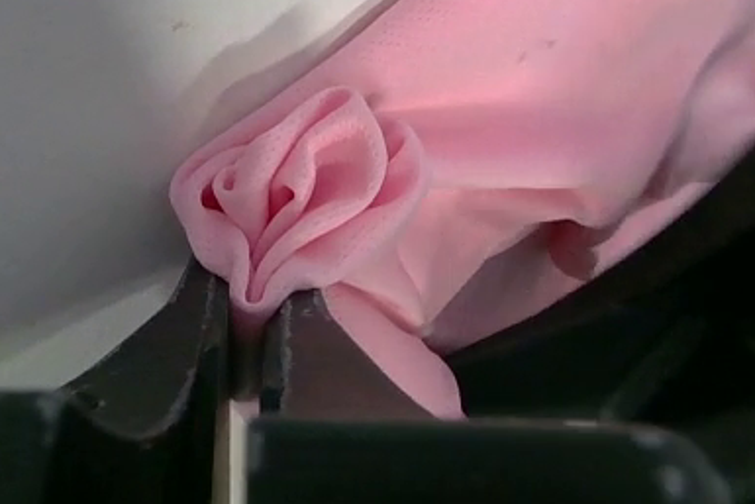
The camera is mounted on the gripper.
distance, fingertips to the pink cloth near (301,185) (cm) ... 2.1
